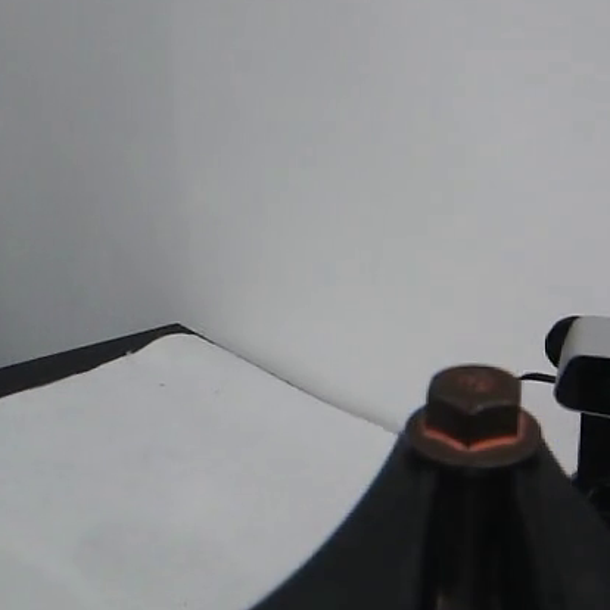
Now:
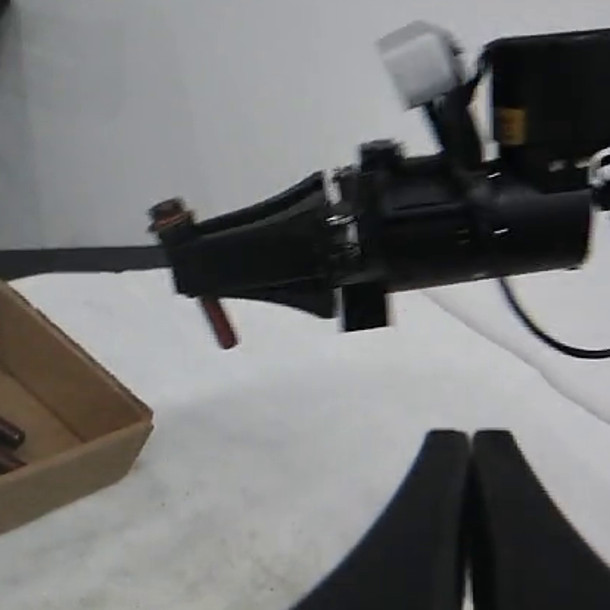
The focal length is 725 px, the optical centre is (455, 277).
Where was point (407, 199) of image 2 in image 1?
moved
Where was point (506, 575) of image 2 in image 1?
on the gripper
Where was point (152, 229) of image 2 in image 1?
moved
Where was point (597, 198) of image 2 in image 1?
moved
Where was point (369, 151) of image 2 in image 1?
moved
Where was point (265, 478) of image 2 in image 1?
out of view
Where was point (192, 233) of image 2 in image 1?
moved
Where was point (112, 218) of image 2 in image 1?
out of view
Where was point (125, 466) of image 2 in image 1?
out of view
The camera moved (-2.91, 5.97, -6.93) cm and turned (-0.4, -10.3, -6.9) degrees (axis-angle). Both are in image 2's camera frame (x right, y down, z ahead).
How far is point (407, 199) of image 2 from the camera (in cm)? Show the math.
Same point in image 1: it moved, so can't triangulate
Depth ≈ 31.5 cm
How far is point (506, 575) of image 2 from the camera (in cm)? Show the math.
Same point in image 1: it moves with the camera, so can't triangulate
Depth ≈ 7.5 cm
